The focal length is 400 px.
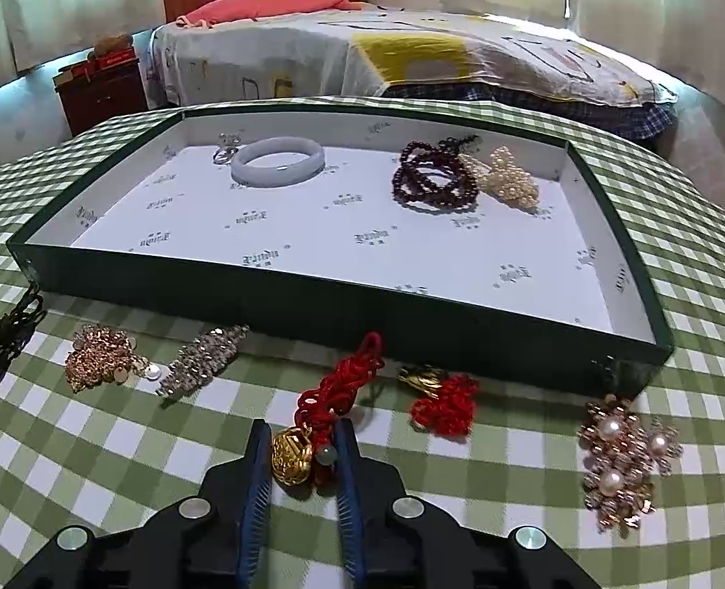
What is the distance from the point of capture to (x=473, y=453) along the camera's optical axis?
0.414 feet

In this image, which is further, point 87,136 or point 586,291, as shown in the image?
point 87,136

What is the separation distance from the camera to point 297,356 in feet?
0.508

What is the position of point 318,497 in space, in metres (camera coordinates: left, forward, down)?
(0.012, 0.113, 0.063)

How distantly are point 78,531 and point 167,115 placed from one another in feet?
1.624

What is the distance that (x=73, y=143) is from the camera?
1.337 ft

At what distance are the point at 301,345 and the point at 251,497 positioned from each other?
0.085m

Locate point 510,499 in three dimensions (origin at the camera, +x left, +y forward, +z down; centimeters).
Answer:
(-5.1, 11.3, 6.5)

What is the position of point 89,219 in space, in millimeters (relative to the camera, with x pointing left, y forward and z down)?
(186, 229, -57)

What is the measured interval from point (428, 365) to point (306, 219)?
0.388 ft

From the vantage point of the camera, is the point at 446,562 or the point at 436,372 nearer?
the point at 446,562

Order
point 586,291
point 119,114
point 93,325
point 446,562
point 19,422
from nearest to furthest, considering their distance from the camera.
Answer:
point 446,562 < point 19,422 < point 93,325 < point 586,291 < point 119,114

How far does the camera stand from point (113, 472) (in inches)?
4.39

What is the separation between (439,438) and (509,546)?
66 mm

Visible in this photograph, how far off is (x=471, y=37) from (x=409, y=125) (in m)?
0.638

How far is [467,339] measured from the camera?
13.6 centimetres

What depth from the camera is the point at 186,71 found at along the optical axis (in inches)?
49.84

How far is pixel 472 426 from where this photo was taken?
0.439 ft

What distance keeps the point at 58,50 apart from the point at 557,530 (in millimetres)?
2594

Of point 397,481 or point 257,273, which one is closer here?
point 397,481

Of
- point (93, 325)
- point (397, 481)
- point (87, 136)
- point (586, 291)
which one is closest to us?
point (397, 481)

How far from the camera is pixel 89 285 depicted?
0.168m

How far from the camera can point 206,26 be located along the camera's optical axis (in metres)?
1.498
